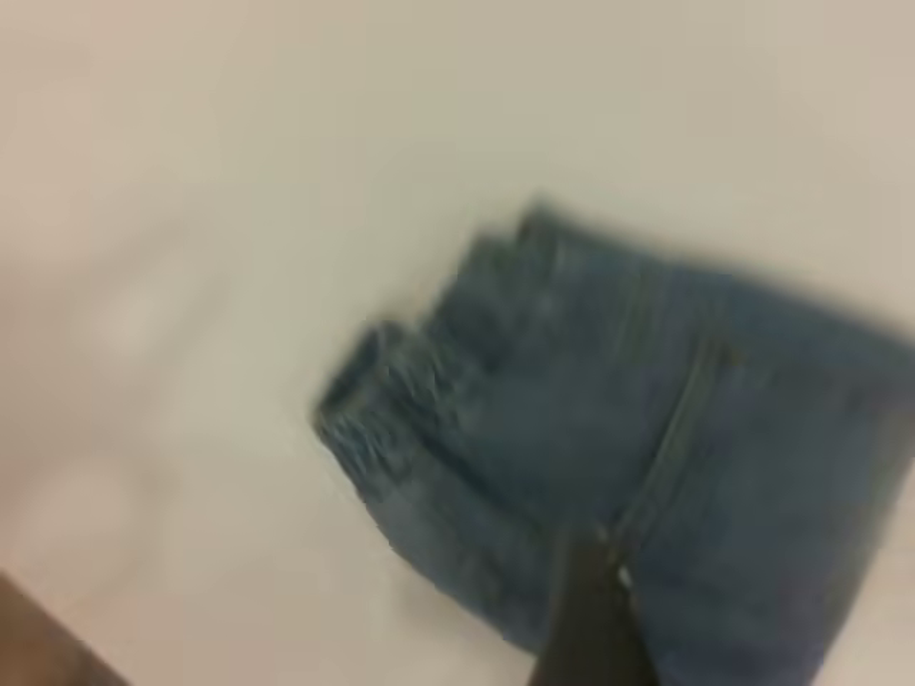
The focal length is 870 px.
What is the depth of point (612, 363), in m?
0.458
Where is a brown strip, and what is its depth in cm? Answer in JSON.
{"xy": [36, 645], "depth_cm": 44.7}
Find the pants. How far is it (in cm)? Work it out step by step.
Location: (645, 429)
Endpoints: (344, 365), (877, 545)
Apparent size = sqrt((877 - 344)^2 + (545 - 365)^2) = 563 px
Physical size ≈ 28.7 cm
Depth = focal length * physical size / apparent size = 870 * 28.7 / 563 = 44.3 cm
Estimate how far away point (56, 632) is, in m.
0.448
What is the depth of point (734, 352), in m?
0.455
